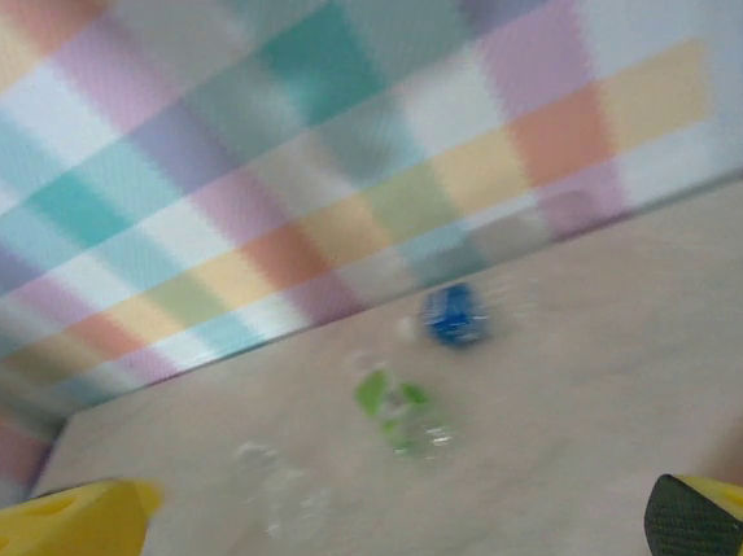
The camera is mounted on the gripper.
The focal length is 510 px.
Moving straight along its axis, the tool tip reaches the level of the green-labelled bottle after 34 cm.
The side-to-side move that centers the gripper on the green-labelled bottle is 1 cm to the right.
